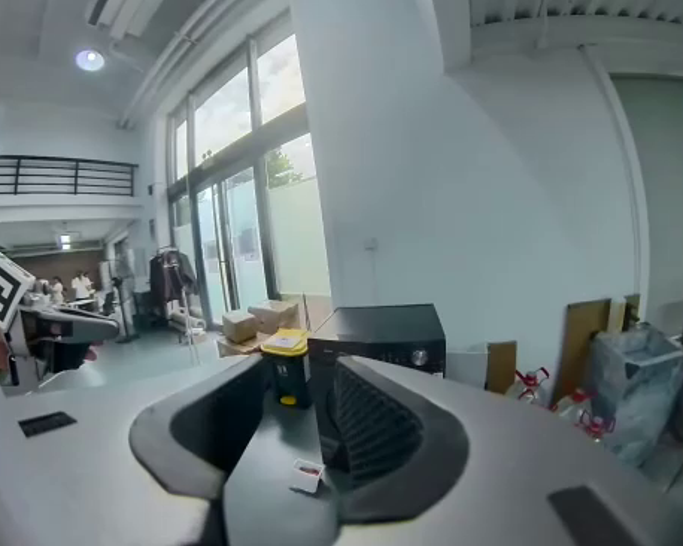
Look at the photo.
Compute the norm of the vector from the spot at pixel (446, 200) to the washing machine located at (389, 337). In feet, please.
3.4

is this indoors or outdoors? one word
Indoors

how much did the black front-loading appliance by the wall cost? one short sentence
Can't tell its price from the photo.

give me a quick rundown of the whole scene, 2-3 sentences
A bright, high-ceilinged room with white walls and tall windows, seen past dark gripper fingers. A black appliance stands near the middle beside a small black bin with a yellow lid, with cardboard boxes behind it and clear jugs with red handles off to the right. At the far left there's a clothes rack, a balcony railing and a few people in the background.

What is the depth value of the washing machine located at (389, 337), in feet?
3.2

